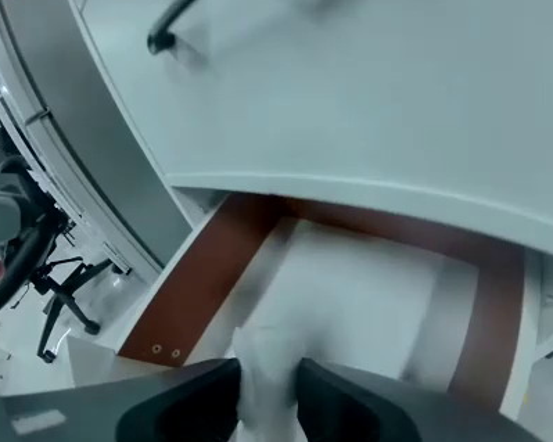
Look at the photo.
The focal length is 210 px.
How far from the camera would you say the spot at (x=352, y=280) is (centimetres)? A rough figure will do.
Its depth is about 22 cm.

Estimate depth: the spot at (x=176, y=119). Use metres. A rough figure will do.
0.13 m from the camera.

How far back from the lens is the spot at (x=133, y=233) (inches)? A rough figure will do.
20 in from the camera.

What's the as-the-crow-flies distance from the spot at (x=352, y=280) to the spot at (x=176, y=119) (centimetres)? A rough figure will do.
roughly 22 cm

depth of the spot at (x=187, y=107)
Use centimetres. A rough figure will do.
The depth is 12 cm.

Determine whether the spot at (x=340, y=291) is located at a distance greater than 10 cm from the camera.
yes

